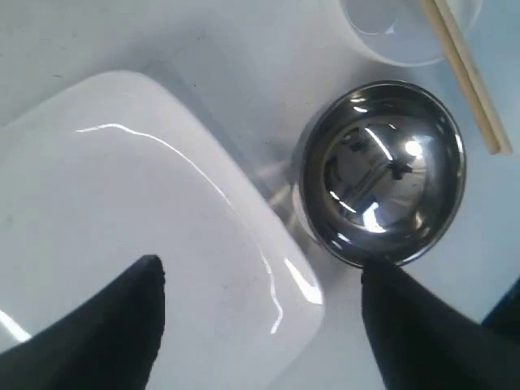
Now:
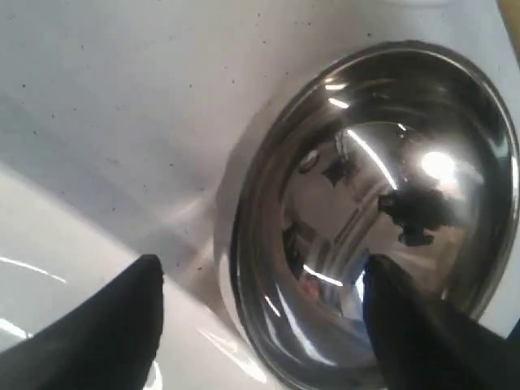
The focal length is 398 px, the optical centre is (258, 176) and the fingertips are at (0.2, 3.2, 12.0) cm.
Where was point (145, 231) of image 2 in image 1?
[252, 175]
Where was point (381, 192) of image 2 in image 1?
[383, 163]
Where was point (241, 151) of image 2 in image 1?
[303, 137]
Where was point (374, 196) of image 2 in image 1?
[380, 164]
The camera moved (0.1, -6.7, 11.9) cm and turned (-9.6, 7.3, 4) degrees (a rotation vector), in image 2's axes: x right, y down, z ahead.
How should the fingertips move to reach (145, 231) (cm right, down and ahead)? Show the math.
Same point in image 1: (252, 175)
Lens distortion: small
Without the rotation = (252, 175) rotated by (9.6, -7.3, -4) degrees = (198, 110)
Parallax in y = 110 - 231 = -121 px
Pixels from centre = 110 - 176 = -66 px
Depth = (focal length * move down - pixels from centre * move ahead) / parallax = (398 * (-6.7) - (-66) * 11.9) / (-121) = (-2666.6 - (-785.4)) / (-121) = -1881.2 / (-121) = 15.5 cm
Right of the camera = (x - centre x) * depth / focal length = (145 - 258) * 15.5 / 398 = -4.4 cm
Down from the camera = (y - centre y) * depth / focal length = (231 - 176) * 15.5 / 398 = 2.1 cm
From the fingertips = (right, down, depth) - fingertips = (-4.4, 2.1, 15.5) - (0.2, 3.2, 12.0) = (-4.6, -1.1, 3.5) cm
Is that point where the fingertips would close? no
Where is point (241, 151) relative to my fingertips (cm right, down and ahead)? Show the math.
Same point in image 1: (303, 137)
Lens distortion: small
Without the rotation = (303, 137) rotated by (9.6, -7.3, -4) degrees = (247, 67)
Parallax in y = 67 - 151 = -84 px
Pixels from centre = 67 - 176 = -109 px
Depth = (focal length * move down - pixels from centre * move ahead) / parallax = (398 * (-6.7) - (-109) * 11.9) / (-84) = (-2666.6 - (-1297.1)) / (-84) = -1369.5 / (-84) = 16.3 cm
Right of the camera = (x - centre x) * depth / focal length = (241 - 258) * 16.3 / 398 = -0.7 cm
Down from the camera = (y - centre y) * depth / focal length = (151 - 176) * 16.3 / 398 = -1.0 cm
From the fingertips = (right, down, depth) - fingertips = (-0.7, -1.0, 16.3) - (0.2, 3.2, 12.0) = (-0.9, -4.2, 4.3) cm
Is that point where the fingertips would close? no
